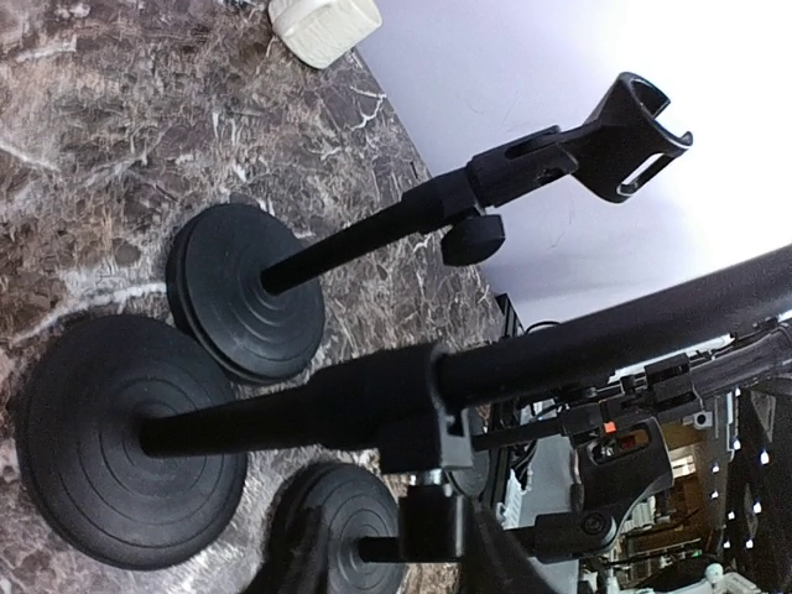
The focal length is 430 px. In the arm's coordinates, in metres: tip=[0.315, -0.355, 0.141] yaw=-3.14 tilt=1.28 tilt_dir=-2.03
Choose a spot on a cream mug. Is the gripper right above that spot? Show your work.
Cream mug: pixel (319, 30)
Spot straight below the gripper: (170, 519)
Offset right in the picture ~ -0.009 m (measured parallel to the ground, though from here the point appears right of the landing spot)
Offset up in the picture ~ 0.420 m
Picture right, in the arm's axes = (cos(yaw), sin(yaw)) = (cos(-3.14), sin(-3.14)) = (-1.000, -0.002)
Picture up, in the arm's axes = (-sin(yaw), cos(yaw)) = (0.002, -1.000)
Move = offset right * picture right + offset up * picture up = -0.009 * (-1.000, -0.002) + 0.420 * (0.002, -1.000) = (0.010, -0.420) m
Goal = tip + move = (0.315, -0.355) + (0.010, -0.420) = (0.325, -0.775) m
Length of the move = sqrt(0.010**2 + (-0.420)**2) = 0.420 m
Lined up (within 0.02 m)? 0.420 >= 0.02, so no
